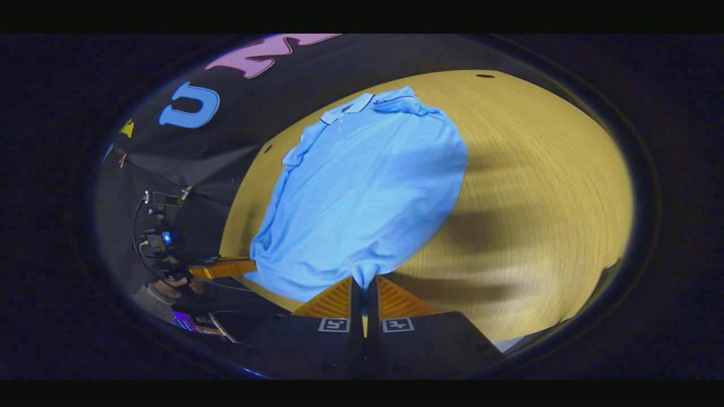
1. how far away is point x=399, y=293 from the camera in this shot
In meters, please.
About 0.108 m from the camera.
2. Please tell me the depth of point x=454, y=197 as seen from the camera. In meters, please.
It's 0.169 m away.
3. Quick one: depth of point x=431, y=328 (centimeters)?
5.8 cm from the camera.
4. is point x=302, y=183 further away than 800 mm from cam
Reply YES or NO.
NO
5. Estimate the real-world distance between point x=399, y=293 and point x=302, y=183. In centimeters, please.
It comes to 28.7 cm.
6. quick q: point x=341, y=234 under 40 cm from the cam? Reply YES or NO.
YES
